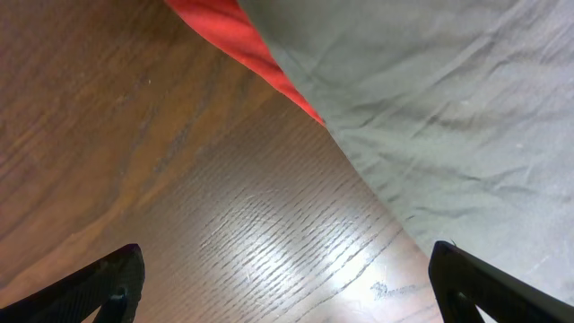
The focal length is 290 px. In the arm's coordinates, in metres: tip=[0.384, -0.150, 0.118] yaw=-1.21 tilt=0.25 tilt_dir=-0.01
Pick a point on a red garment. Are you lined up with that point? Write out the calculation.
Red garment: at (216, 17)
Spot straight below the gripper: (269, 174)
Gap right in the picture ≈ -0.033 m
Gap up in the picture ≈ 0.105 m
Picture right, in the arm's axes = (cos(yaw), sin(yaw)) = (cos(-1.21), sin(-1.21)) = (0.353, -0.936)
Picture up, in the arm's axes = (-sin(yaw), cos(yaw)) = (0.936, 0.353)
Move = gap right * picture right + gap up * picture up = -0.033 * (0.353, -0.936) + 0.105 * (0.936, 0.353) = (0.087, 0.068) m
Goal = tip + move = (0.384, -0.150) + (0.087, 0.068) = (0.471, -0.082) m
Distance to move = sqrt(0.087^2 + 0.068^2) = 0.110 m
Lined up (within 0.02 m)? 0.110 >= 0.02, so no
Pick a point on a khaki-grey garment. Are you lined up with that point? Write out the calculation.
Khaki-grey garment: at (433, 79)
Spot straight below the gripper: (269, 174)
Gap right in the picture ≈ 0.109 m
Gap up in the picture ≈ 0.069 m
Picture right, in the arm's axes = (cos(yaw), sin(yaw)) = (cos(-1.21), sin(-1.21)) = (0.353, -0.936)
Picture up, in the arm's axes = (-sin(yaw), cos(yaw)) = (0.936, 0.353)
Move = gap right * picture right + gap up * picture up = 0.109 * (0.353, -0.936) + 0.069 * (0.936, 0.353) = (0.103, -0.078) m
Goal = tip + move = (0.384, -0.150) + (0.103, -0.078) = (0.487, -0.228) m
Distance to move = sqrt(0.103^2 + (-0.078)^2) = 0.129 m
Lined up (within 0.02 m)? 0.129 >= 0.02, so no
